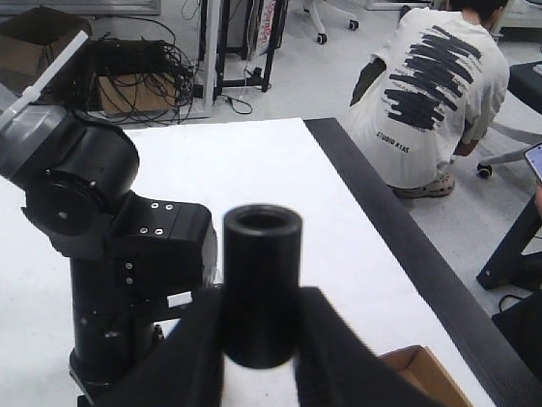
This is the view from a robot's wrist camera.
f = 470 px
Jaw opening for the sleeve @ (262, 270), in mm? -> 17
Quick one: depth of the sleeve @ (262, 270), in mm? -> 101
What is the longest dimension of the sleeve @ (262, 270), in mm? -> 37
